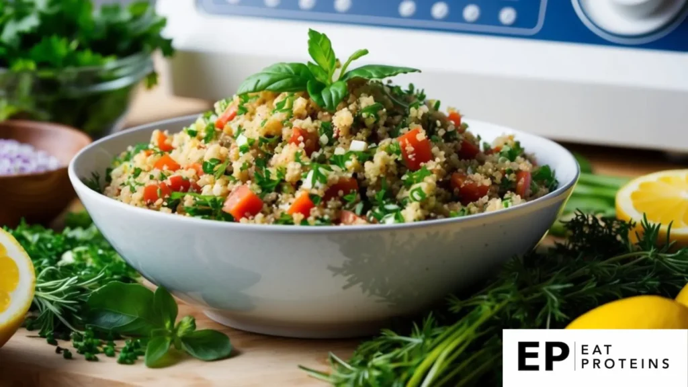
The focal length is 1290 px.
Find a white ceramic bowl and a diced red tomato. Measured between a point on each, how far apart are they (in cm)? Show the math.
White ceramic bowl: at (316, 256), depth ~ 56.9 cm
Diced red tomato: at (467, 188), depth ~ 62.0 cm
Gap across the image ~ 7.8 cm
Depth gap = 62.0 - 56.9 = 5.1 cm
Straight-line distance = sqrt(gap across the image**2 + depth gap**2) = sqrt(7.8**2 + 5.1**2) = 9.3 cm
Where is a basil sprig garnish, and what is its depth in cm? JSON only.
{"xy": [318, 74], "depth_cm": 64.3}
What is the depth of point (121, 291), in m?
0.619
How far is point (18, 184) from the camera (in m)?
0.755
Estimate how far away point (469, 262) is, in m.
0.595
